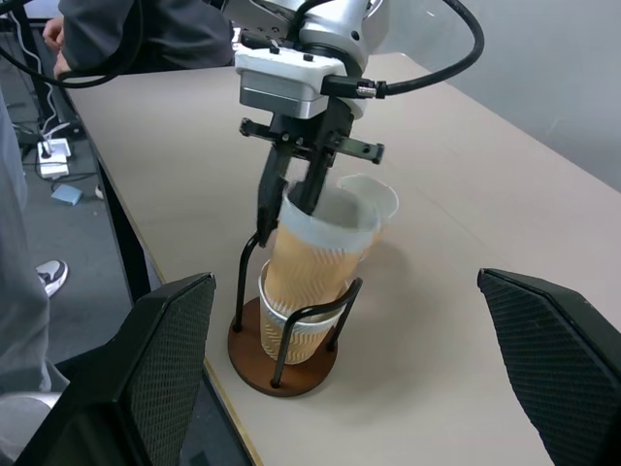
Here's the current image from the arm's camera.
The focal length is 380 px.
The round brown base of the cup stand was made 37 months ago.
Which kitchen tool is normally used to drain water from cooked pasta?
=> A colander
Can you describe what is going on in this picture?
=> A robot arm's gripper holds a ridged tan cup at a wire-framed holder on a pale table, with another cup nearby and people partly visible at the left.
Where along the depth axis is the pale beige table at (466, 244), counting from the camera, in metres? No need to be exact.
=> 0.49 meters.
Along the viewing direction, how far away is the point at (41, 407), in metres? No need to be exact.
=> 0.38 meters.
Is the point at (253, 404) nearer than 0.7 meters to the camera or not?
=> Yes.
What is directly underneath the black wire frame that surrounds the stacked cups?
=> A round brown base
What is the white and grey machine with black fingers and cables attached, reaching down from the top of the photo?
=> A robot arm with a gripper
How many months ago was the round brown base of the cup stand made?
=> 37 months
